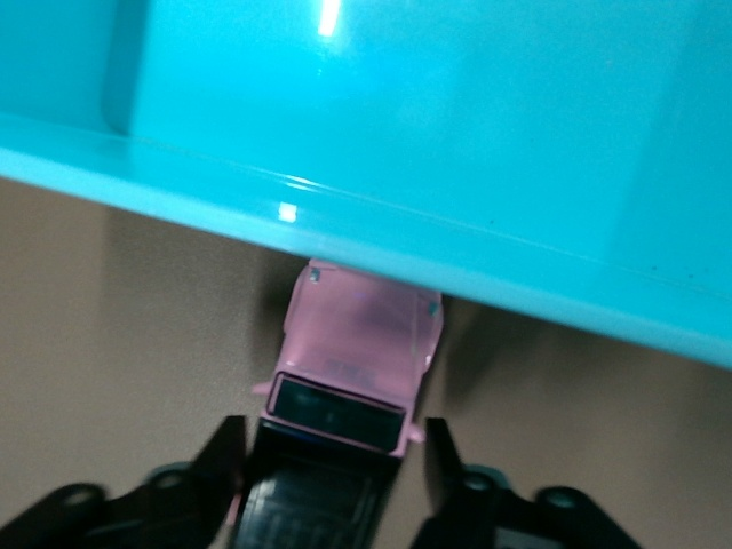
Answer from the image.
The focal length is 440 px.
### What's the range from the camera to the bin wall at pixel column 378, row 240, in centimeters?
9.3 cm

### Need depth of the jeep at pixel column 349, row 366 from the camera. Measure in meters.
0.134 m

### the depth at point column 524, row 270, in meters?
0.108 m

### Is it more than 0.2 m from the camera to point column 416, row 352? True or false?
false

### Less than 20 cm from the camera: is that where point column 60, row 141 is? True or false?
true

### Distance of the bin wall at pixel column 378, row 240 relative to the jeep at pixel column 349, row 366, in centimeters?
5.5 cm

